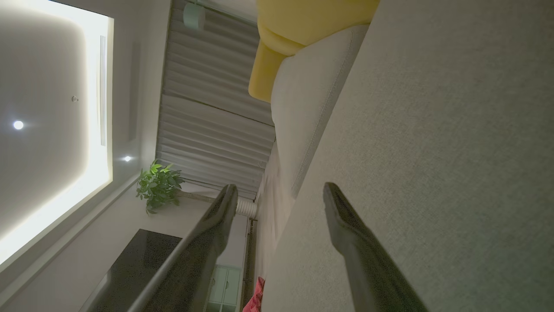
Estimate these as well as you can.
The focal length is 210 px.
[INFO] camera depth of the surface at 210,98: 3.71 meters
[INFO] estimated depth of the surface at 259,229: 3.10 meters
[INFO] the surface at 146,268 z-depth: 2.47 meters
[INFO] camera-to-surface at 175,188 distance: 3.62 meters
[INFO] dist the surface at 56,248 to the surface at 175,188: 1.65 meters
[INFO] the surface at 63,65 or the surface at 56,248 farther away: the surface at 56,248
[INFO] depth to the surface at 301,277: 0.33 meters
